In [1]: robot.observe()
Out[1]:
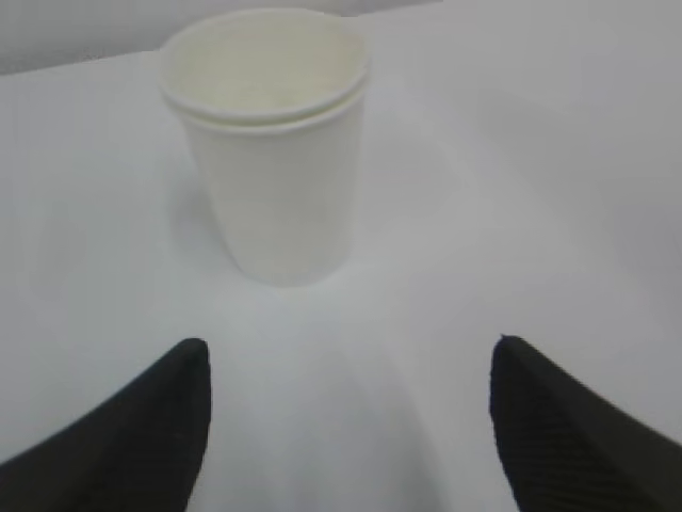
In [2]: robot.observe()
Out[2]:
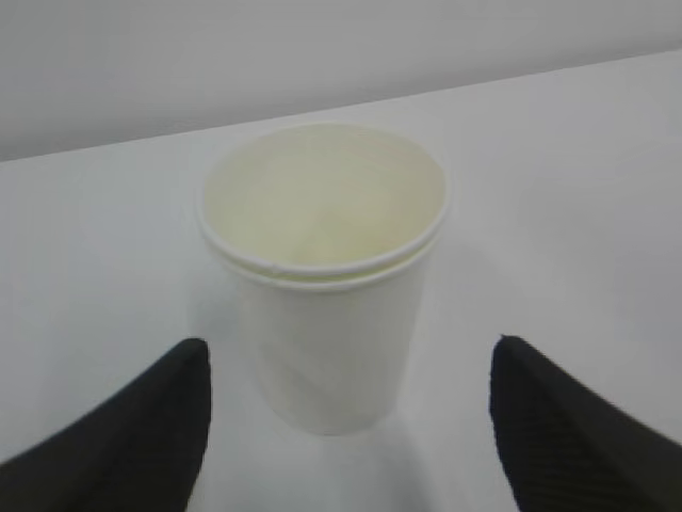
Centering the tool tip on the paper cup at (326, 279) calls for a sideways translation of 0.6 cm left.
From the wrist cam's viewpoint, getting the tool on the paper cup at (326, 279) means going up.
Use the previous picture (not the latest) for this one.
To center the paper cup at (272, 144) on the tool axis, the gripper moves 2.3 cm left and 4.7 cm up.
